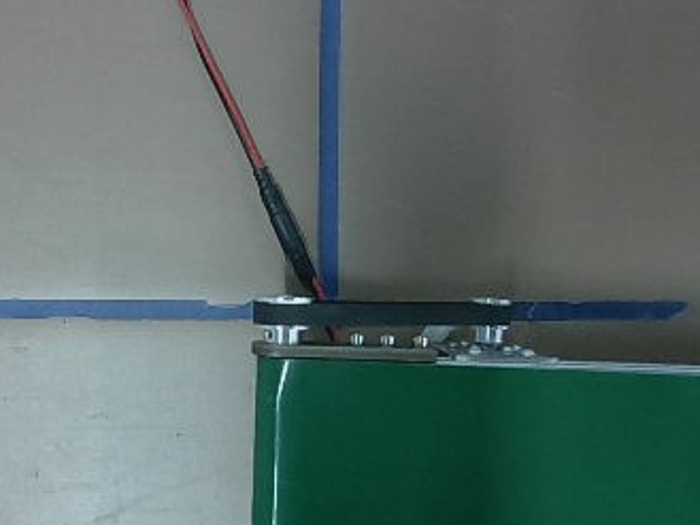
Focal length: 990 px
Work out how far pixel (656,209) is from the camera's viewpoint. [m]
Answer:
Pixel (656,209) appears at a camera distance of 0.520 m.
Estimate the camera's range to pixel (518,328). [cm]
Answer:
The z-distance from the camera to pixel (518,328) is 51.4 cm.
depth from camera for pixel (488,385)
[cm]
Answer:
The camera sees pixel (488,385) at a depth of 43.8 cm.
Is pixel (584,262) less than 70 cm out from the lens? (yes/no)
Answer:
yes
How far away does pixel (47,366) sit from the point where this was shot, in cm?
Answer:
The depth of pixel (47,366) is 49.4 cm.
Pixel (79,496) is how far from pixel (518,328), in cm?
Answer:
A straight line from pixel (518,328) to pixel (79,496) would be 24.3 cm long.
